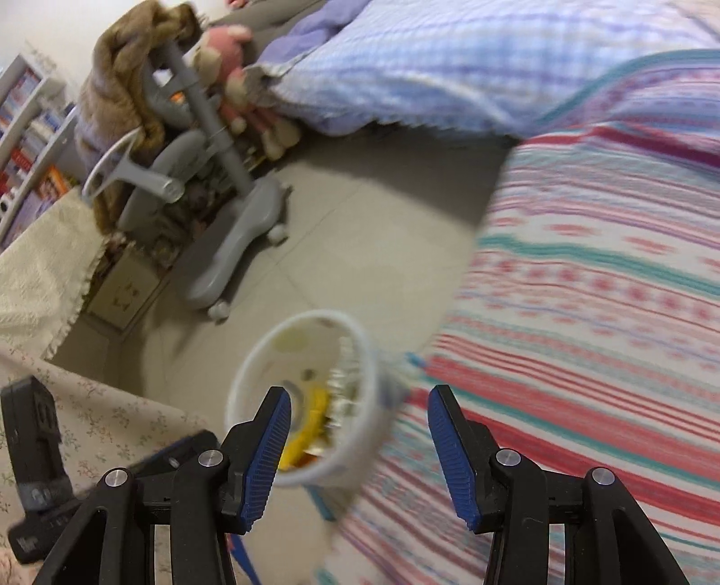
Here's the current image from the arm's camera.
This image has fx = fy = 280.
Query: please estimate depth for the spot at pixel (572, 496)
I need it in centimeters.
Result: around 5.1 centimeters
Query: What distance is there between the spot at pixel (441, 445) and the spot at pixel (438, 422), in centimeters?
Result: around 0.9 centimeters
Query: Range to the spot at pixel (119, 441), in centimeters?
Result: around 42.1 centimeters
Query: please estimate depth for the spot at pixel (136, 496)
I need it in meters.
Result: around 0.052 meters
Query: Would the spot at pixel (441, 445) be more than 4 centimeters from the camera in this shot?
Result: yes
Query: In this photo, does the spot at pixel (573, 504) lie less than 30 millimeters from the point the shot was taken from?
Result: no
